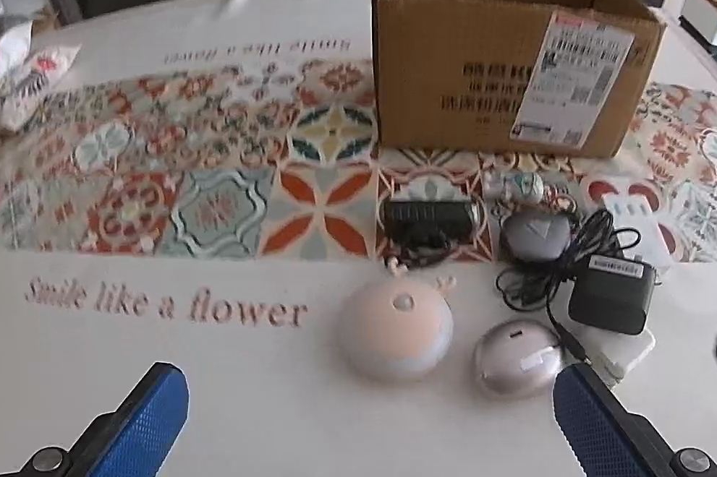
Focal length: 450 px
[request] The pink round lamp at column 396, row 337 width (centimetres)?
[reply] 7.3 centimetres
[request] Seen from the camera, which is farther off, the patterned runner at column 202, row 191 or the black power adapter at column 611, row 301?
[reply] the patterned runner
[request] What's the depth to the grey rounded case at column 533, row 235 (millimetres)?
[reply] 308 millimetres
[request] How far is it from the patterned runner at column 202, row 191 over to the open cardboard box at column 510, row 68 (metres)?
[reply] 0.287 metres
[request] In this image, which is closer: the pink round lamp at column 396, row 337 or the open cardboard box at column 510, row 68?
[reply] the pink round lamp
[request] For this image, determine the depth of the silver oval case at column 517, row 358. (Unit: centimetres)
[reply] 25.2 centimetres
